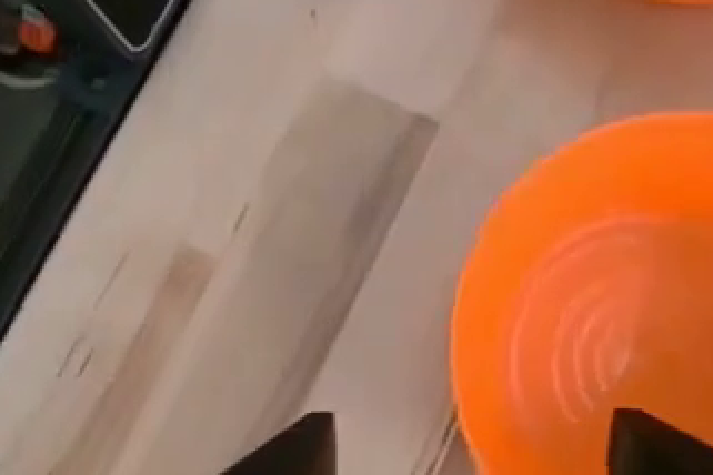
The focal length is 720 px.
Q: What lateral offset separates the orange bowl at (703, 289) from the gripper's fingertips?
A: right: 7.6 centimetres
Q: How far forward of the tool tip is the orange bowl at (703, 289), along the tool axis?
A: about 10.8 centimetres
